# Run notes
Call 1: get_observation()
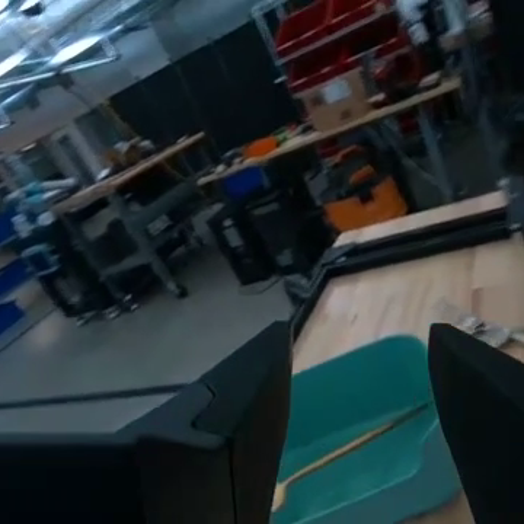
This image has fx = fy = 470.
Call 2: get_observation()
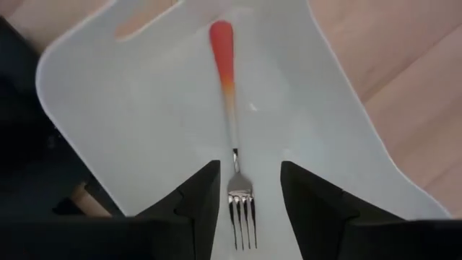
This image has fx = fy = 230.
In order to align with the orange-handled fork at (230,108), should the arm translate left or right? Left
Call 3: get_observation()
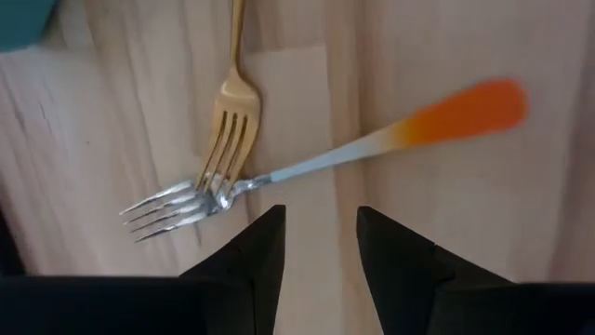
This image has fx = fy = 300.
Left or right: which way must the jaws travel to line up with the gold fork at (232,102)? Left
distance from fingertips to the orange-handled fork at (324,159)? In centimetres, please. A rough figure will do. 4cm
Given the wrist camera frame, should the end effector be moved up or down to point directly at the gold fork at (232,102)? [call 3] Up
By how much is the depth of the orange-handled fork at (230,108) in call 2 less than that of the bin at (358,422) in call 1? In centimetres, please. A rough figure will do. 28cm
